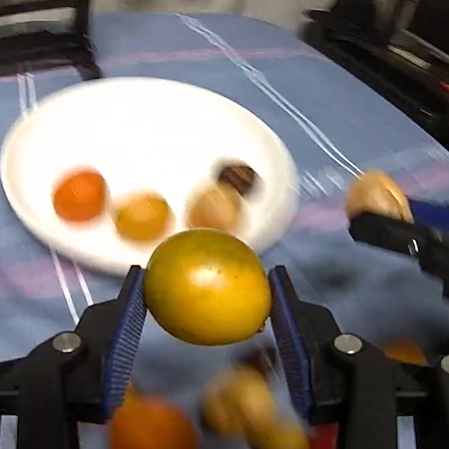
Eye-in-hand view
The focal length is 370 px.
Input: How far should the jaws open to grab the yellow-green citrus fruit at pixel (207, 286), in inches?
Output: Approximately 1.6 in
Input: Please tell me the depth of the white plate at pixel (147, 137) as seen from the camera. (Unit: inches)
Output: Approximately 14.6 in
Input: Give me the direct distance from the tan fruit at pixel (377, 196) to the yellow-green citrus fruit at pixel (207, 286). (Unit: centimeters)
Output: Approximately 12.1 cm
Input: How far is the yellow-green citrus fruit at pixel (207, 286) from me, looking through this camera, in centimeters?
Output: Approximately 10.5 cm
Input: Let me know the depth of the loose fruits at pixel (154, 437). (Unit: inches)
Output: Approximately 5.6 in
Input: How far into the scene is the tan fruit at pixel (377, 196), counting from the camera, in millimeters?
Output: Approximately 181 mm
